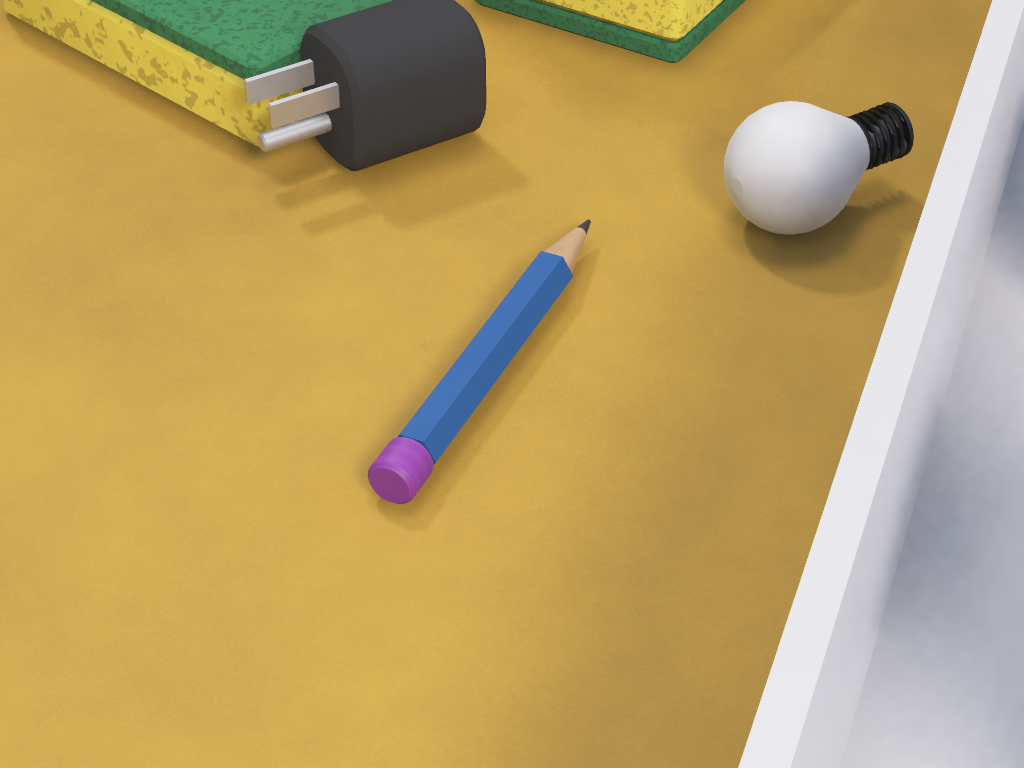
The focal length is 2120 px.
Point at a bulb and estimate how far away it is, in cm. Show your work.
Position in the image: (808, 161)
Edges: (818, 227), (819, 108)
Size in pixels = sqrt((819 - 818)^2 + (227 - 108)^2) = 119 px
Real size: about 2.7 cm
Distance from the camera = focal length * real size / size in pixels = 2120 * 2.7 / 119 = 48.1 cm
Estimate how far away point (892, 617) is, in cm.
40.1
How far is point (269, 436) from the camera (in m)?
0.45
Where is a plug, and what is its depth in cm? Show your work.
Position in the image: (379, 83)
Edges: (269, 117), (484, 52)
Size in pixels = sqrt((484 - 269)^2 + (117 - 52)^2) = 225 px
Real size: about 5.6 cm
Distance from the camera = focal length * real size / size in pixels = 2120 * 5.6 / 225 = 52.8 cm
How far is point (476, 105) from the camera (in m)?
0.52
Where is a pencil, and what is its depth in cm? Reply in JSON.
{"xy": [474, 372], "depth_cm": 44.7}
